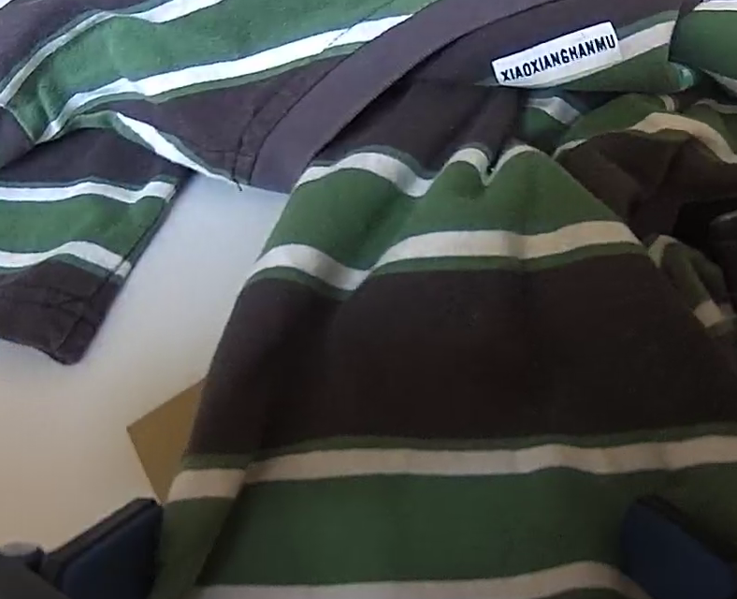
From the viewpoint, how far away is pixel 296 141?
215mm

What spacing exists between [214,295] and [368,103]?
0.250ft

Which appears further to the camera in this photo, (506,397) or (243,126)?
(243,126)

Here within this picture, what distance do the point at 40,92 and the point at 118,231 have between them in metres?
0.066

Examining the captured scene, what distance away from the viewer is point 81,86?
0.226 meters

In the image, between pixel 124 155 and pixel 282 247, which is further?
pixel 124 155

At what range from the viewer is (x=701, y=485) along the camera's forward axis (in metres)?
0.135

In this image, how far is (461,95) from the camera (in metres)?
0.222

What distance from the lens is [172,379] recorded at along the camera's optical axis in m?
0.188

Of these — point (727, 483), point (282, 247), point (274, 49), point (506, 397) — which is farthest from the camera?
point (274, 49)

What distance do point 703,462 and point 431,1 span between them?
15.8 cm

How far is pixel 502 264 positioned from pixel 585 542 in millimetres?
75

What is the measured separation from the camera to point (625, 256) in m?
0.174

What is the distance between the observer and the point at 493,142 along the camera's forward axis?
0.702 feet

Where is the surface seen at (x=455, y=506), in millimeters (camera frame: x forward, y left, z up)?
(143, -18, -44)

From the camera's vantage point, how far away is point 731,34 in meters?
0.207

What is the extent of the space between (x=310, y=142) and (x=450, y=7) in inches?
2.45

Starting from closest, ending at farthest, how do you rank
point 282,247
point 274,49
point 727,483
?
1. point 727,483
2. point 282,247
3. point 274,49

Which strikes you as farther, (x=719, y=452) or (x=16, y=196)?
(x=16, y=196)

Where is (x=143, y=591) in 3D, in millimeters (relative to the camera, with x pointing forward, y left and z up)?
(130, 47, -60)

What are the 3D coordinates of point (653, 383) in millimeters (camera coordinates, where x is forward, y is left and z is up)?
(151, -66, -19)

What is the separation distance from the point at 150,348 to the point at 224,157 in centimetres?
6.8

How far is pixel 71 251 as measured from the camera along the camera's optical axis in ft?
0.702
